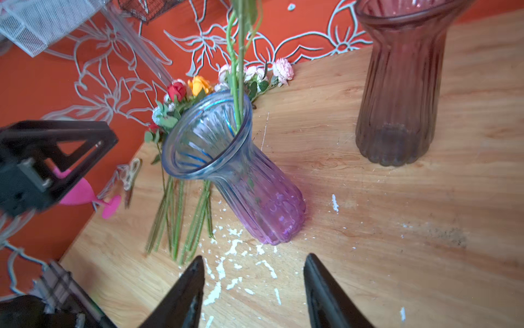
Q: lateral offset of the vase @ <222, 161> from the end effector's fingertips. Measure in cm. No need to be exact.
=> 3 centimeters to the left, approximately.
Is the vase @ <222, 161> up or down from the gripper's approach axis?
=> Move the gripper up.
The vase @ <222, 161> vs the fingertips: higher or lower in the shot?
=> In the shot, the vase @ <222, 161> appears higher than the fingertips.
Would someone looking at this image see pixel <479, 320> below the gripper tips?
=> Yes.
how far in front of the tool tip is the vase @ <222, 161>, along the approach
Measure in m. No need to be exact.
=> 0.07 meters from the fingertips.
